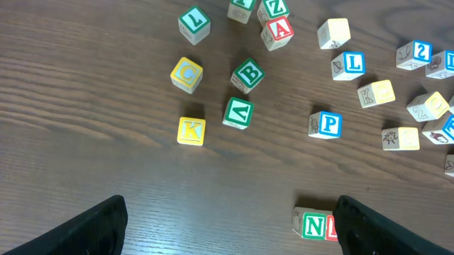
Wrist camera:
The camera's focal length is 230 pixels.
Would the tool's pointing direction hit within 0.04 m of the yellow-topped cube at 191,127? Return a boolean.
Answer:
false
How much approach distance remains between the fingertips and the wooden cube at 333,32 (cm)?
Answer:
26.5 cm in the pointing direction.
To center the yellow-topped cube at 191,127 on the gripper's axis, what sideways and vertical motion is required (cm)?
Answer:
Move 4.2 cm left and 4.6 cm down.
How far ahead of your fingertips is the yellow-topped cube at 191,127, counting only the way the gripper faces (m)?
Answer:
0.171 m or so.
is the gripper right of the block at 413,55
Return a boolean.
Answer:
false
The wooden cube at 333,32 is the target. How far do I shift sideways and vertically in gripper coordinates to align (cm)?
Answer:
It's 14.2 cm right and 5.1 cm up in the gripper's frame.
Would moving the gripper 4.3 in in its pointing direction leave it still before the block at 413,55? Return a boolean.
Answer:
true
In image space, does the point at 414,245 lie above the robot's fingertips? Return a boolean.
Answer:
False.
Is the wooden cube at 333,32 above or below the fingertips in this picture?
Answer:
In the picture, the wooden cube at 333,32 is above the fingertips.
